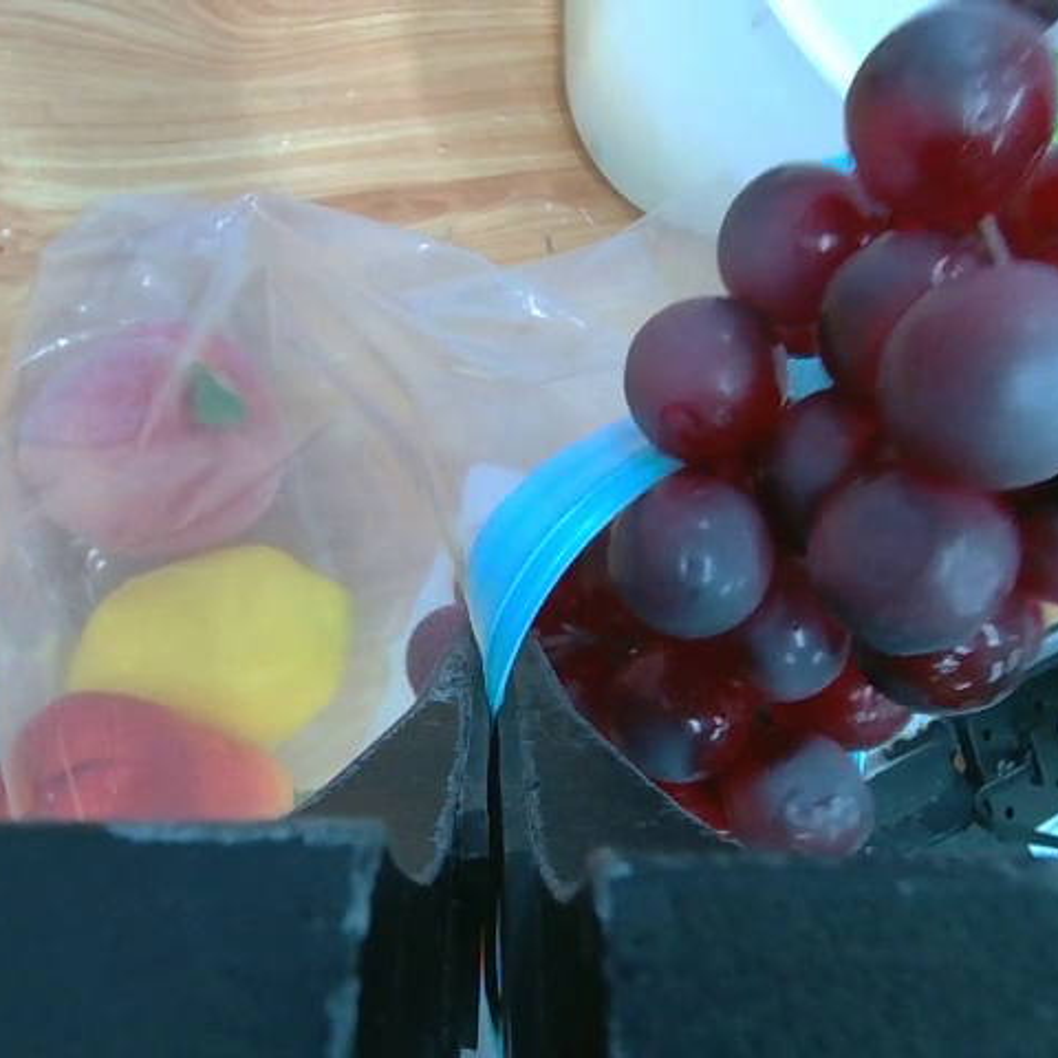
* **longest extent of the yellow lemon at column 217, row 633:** 8.3 cm
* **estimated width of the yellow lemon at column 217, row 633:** 5.9 cm
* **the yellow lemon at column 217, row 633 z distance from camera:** 31.9 cm
